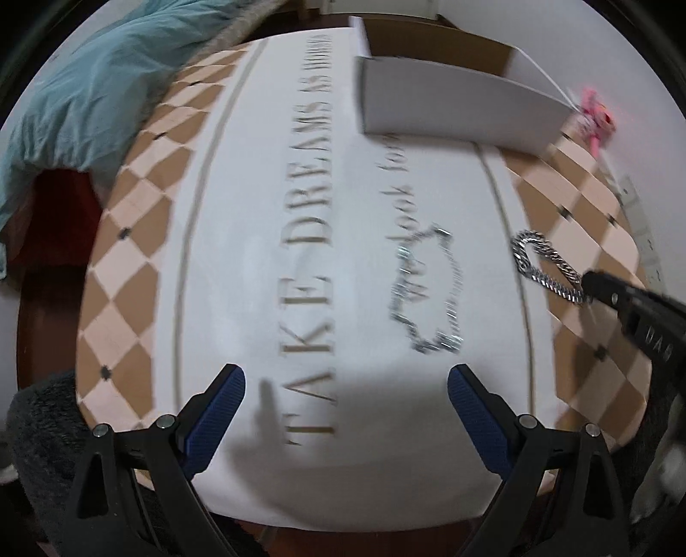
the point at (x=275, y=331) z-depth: 14 centimeters
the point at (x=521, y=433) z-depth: 6 centimeters
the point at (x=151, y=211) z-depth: 17 centimeters
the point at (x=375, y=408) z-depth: 13 centimeters
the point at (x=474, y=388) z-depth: 9 centimeters
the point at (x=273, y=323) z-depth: 14 centimeters
